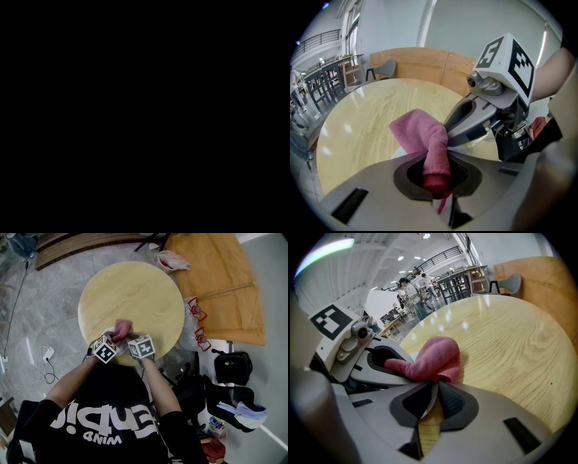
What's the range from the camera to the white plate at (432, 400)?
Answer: Approx. 8.8 cm
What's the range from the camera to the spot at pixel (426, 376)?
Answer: Approx. 10.1 cm
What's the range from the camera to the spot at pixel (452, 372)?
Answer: Approx. 10.7 cm
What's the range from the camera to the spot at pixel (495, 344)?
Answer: Approx. 10.6 cm
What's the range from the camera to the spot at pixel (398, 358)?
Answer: Approx. 11.4 cm
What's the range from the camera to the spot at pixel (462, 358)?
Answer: Approx. 12.5 cm
